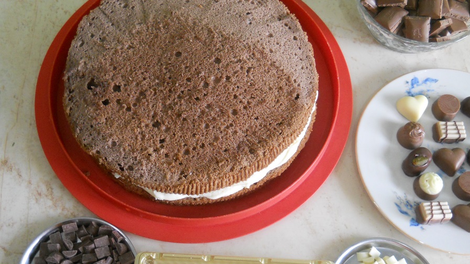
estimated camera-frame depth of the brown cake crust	63.7 centimetres
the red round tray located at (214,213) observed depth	66.4 centimetres
